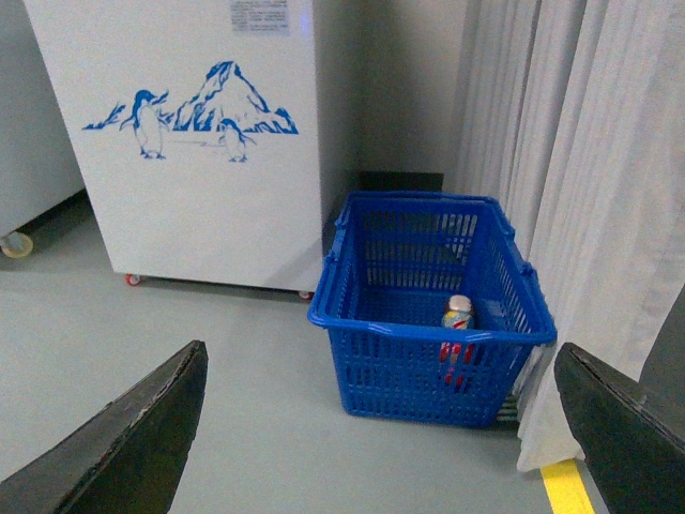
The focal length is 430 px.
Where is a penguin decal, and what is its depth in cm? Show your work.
Position in the image: (146, 122)
Edge pixels: (141, 155), (148, 91)
Size in pixels = √((148 − 141)² + (155 − 91)²) = 64 px
Physical size ≈ 12.0 cm
Depth = focal length × physical size ÷ size in pixels = 430 × 12.0 ÷ 64 = 80.6 cm
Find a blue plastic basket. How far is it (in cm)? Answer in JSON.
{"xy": [410, 251], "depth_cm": 92.7}
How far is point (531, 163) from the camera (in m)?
0.640
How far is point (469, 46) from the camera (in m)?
1.042
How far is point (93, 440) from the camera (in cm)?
6.8
